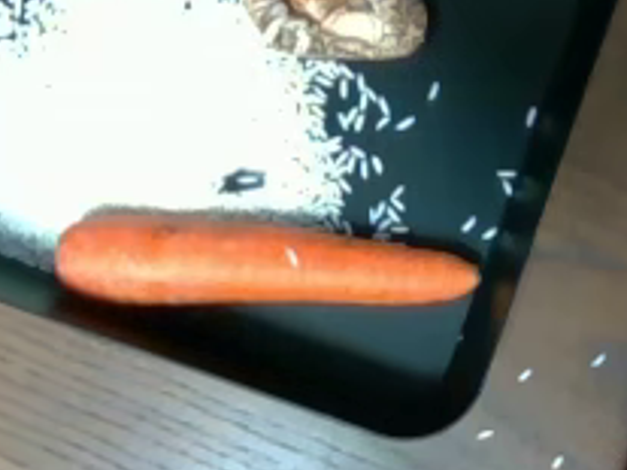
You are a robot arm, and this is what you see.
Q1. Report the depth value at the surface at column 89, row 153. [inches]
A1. 14.2in, roughly.

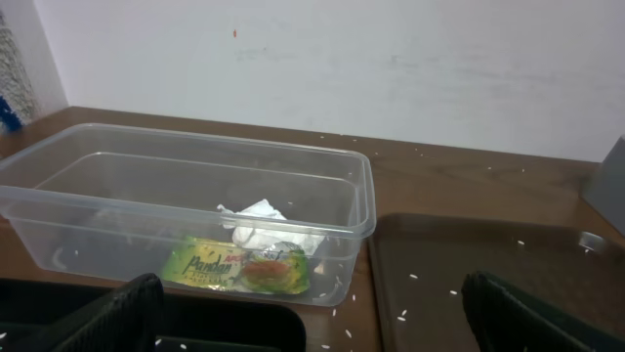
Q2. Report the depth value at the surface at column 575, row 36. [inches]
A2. 19.7in, roughly.

